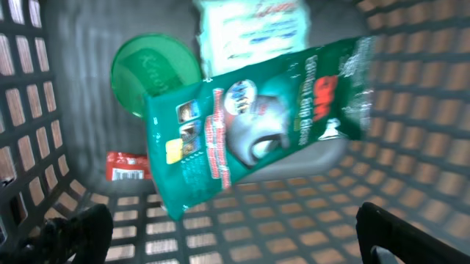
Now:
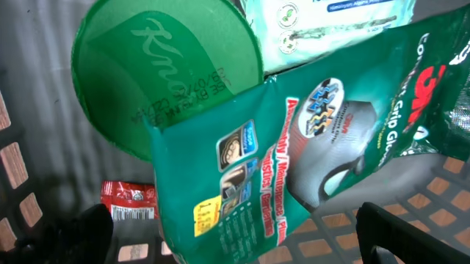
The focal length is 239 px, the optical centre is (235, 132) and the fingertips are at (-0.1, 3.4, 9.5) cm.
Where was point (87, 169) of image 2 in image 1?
[98, 142]
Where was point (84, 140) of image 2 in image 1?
[97, 122]
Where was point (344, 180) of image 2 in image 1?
[272, 150]
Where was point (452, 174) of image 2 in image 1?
[354, 152]
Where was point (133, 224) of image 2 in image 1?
[128, 182]
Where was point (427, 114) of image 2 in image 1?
[336, 110]
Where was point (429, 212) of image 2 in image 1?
[339, 178]
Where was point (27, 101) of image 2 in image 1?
[64, 95]
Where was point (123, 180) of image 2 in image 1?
[121, 151]
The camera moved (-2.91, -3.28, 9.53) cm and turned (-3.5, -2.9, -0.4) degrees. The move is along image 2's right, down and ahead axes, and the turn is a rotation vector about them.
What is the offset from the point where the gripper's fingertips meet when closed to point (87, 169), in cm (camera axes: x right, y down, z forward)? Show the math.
Match in image 1: (98, 142)
Lens distortion: small
With the camera's turn undone = (98, 142) rotated by (3.5, 2.9, 0.4) degrees = (114, 126)
Disparity in y = 126 - 169 = -43 px
Pixels from centre = 126 - 132 = -6 px
Depth = (focal length * move down - pixels from centre * move ahead) / disparity = (239 * (-3.28) - (-6) * 9.53) / (-43) = (-783.92 - (-57.18)) / (-43) = -726.74 / (-43) = 16.9 cm
Right of the camera = (x - centre x) * depth / focal length = (87 - 235) * 16.9 / 239 = -10.5 cm
Down from the camera = (y - centre y) * depth / focal length = (169 - 132) * 16.9 / 239 = 2.6 cm
Offset = (right, down, depth) - fingertips = (-10.5, 2.6, 16.9) - (-0.1, 3.4, 9.5) = (-10.4, -0.8, 7.4) cm
Between the fingers? no
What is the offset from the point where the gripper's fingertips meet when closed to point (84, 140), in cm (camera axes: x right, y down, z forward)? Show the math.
Match in image 1: (97, 122)
Lens distortion: small
With the camera's turn undone = (97, 122) rotated by (3.5, 2.9, 0.4) degrees = (112, 107)
Disparity in y = 107 - 140 = -33 px
Pixels from centre = 107 - 132 = -25 px
Depth = (focal length * move down - pixels from centre * move ahead) / disparity = (239 * (-3.28) - (-25) * 9.53) / (-33) = (-783.92 - (-238.25)) / (-33) = -545.67 / (-33) = 16.5 cm
Right of the camera = (x - centre x) * depth / focal length = (84 - 235) * 16.5 / 239 = -10.4 cm
Down from the camera = (y - centre y) * depth / focal length = (140 - 132) * 16.5 / 239 = 0.6 cm
Offset = (right, down, depth) - fingertips = (-10.4, 0.6, 16.5) - (-0.1, 3.4, 9.5) = (-10.3, -2.8, 7.0) cm
Between the fingers? no
